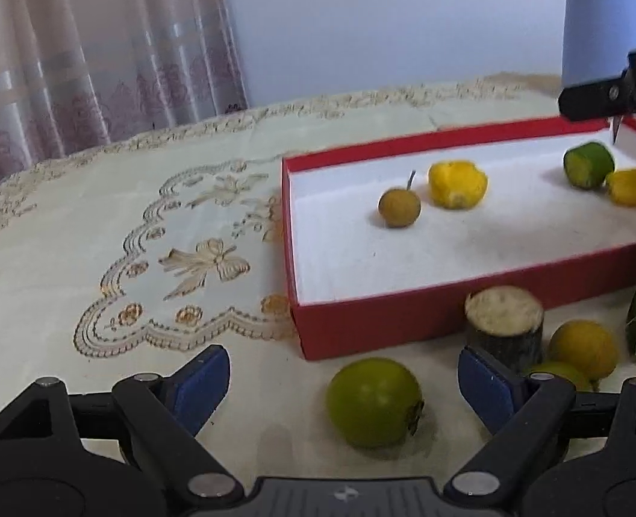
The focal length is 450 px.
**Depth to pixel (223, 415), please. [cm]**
about 19.0cm

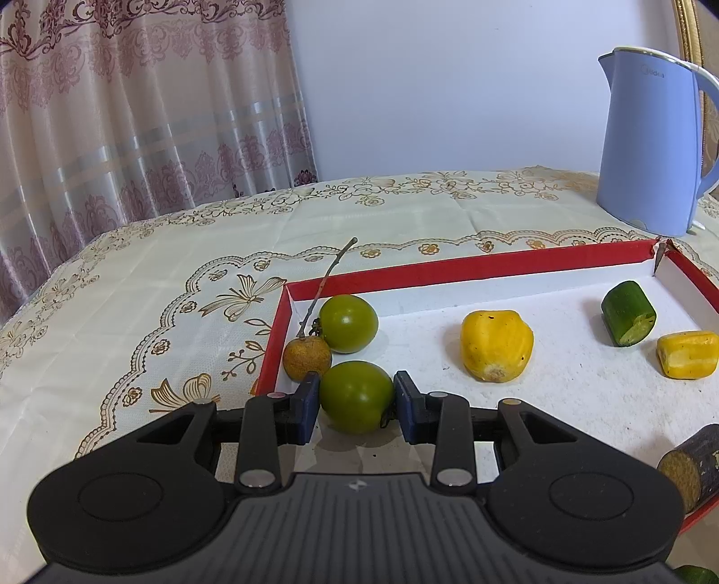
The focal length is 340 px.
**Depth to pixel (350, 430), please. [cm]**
about 13.2cm

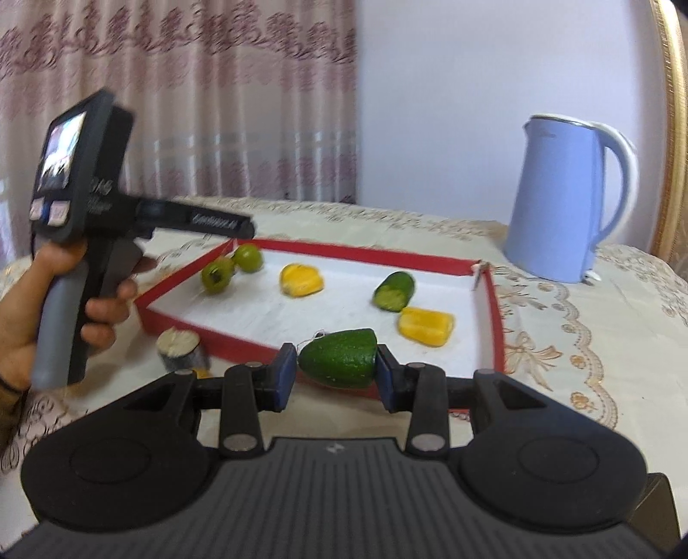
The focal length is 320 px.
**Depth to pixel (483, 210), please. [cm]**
about 110.6cm

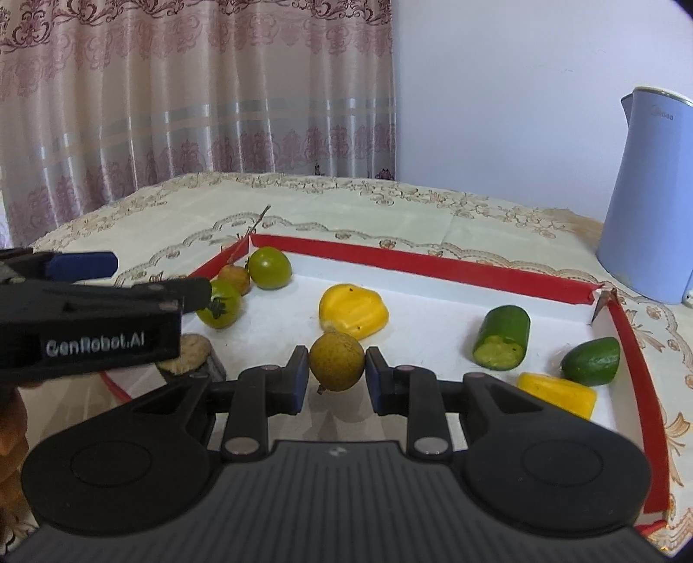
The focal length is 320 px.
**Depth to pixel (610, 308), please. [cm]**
about 17.7cm

